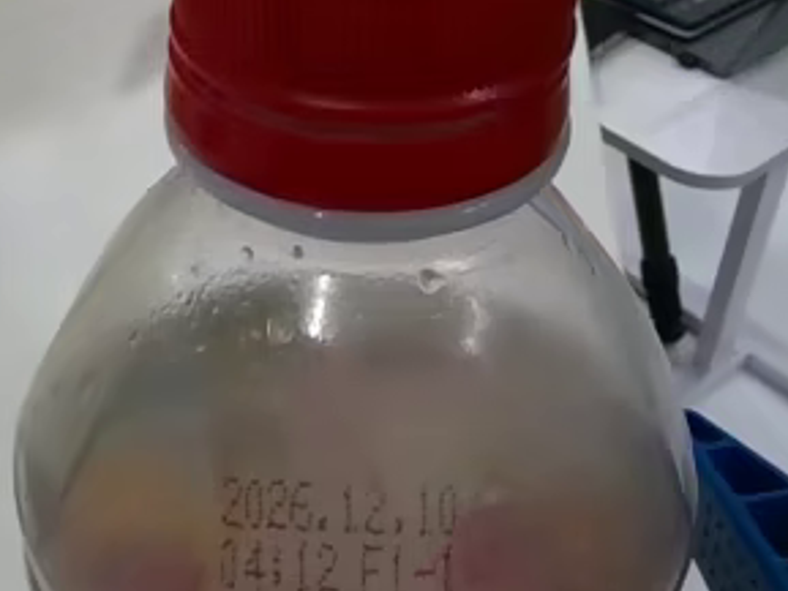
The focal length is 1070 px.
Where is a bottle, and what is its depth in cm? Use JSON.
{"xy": [355, 418], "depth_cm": 8.0}
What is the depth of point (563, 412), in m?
0.09
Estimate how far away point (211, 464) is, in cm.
8.2
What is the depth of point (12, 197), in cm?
39.4
